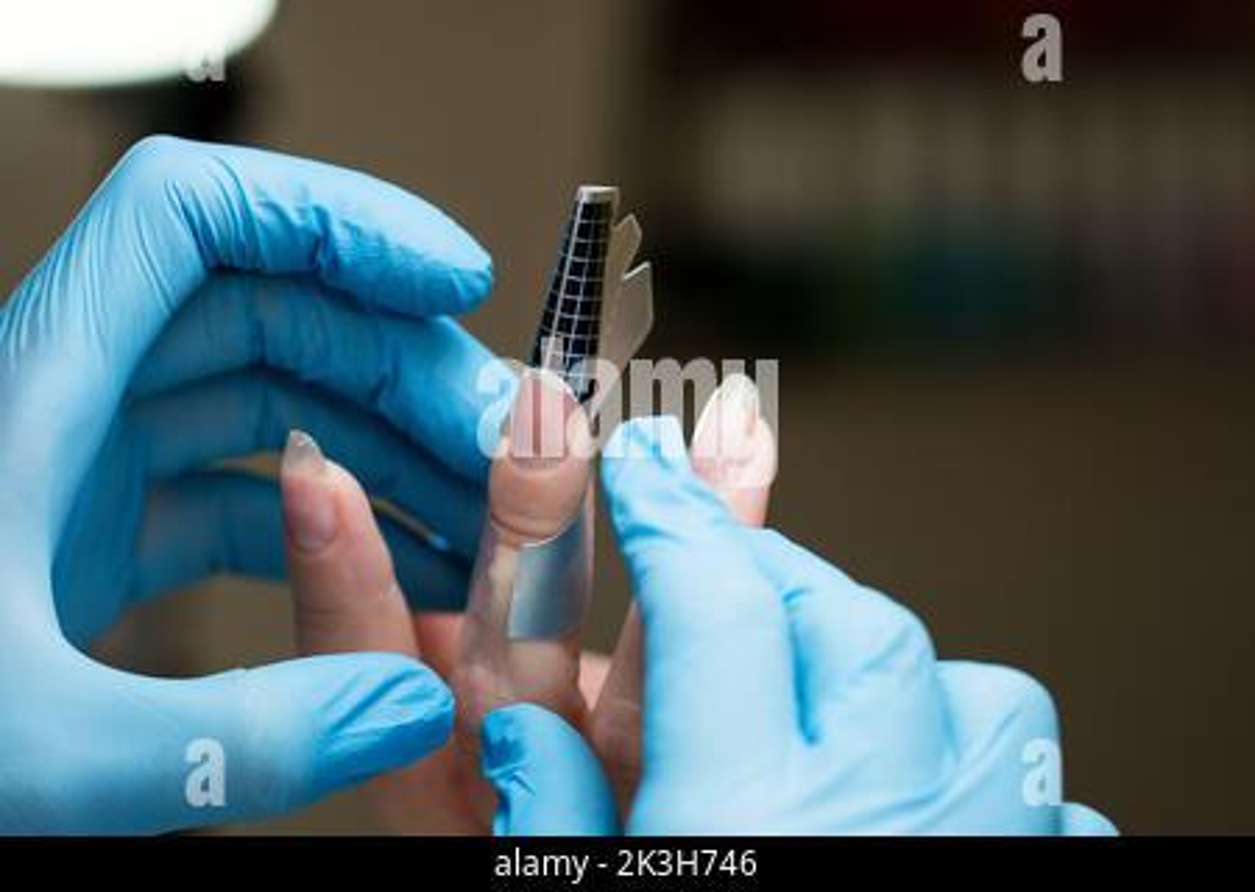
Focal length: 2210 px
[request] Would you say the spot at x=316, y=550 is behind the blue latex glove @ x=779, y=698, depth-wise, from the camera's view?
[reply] Yep
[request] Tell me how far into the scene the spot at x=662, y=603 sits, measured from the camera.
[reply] About 35.0 centimetres
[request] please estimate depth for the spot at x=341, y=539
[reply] About 41.0 centimetres
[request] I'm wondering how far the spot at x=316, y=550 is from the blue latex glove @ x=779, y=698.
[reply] About 10.9 centimetres
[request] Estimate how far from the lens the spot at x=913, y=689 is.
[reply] About 34.7 centimetres
